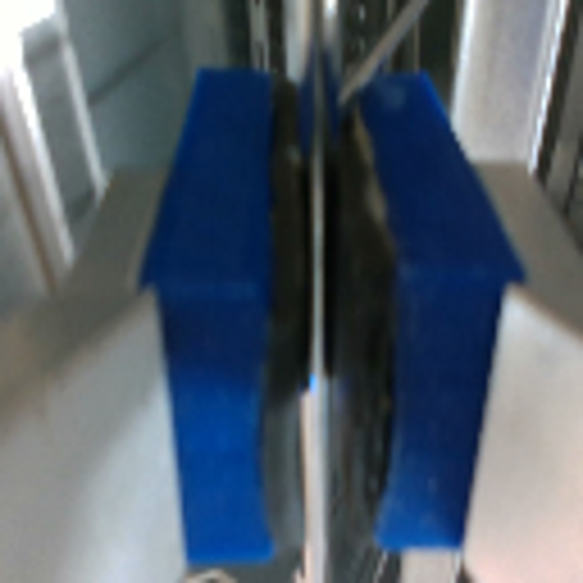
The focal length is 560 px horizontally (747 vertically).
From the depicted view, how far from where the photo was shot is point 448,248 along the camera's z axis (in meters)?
0.061

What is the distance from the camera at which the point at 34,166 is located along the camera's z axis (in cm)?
11.2

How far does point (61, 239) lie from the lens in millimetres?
121

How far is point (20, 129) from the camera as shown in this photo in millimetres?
109

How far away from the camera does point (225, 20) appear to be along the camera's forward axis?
0.166 meters

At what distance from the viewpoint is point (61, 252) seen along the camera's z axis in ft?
0.398

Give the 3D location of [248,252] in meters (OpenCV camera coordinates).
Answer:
(-0.005, -0.003, 0.062)

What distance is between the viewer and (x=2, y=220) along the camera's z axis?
0.111 metres

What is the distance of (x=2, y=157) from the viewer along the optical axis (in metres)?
0.107

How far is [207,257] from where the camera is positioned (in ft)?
0.200
